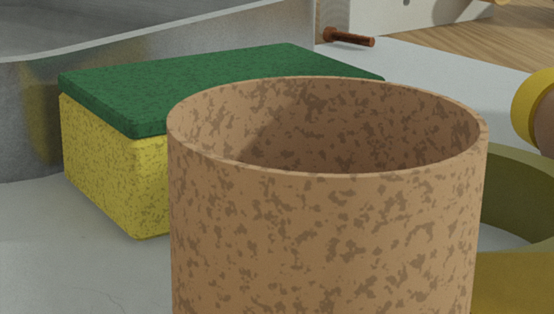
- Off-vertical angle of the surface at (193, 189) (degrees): 0°
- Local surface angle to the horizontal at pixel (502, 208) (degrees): 90°
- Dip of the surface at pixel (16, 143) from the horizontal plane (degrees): 90°
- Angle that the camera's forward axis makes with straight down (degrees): 69°
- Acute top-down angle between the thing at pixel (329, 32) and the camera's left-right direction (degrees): 40°
